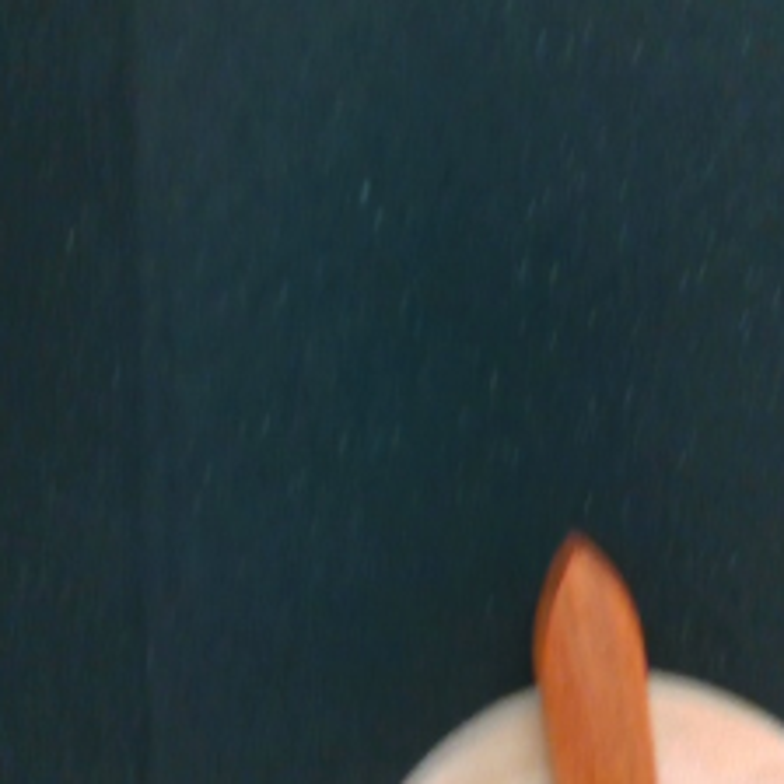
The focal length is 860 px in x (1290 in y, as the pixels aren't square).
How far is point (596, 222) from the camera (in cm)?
15.7
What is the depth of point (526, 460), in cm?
15.9
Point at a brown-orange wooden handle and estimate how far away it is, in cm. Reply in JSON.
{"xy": [589, 649], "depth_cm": 14.3}
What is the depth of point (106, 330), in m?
0.16
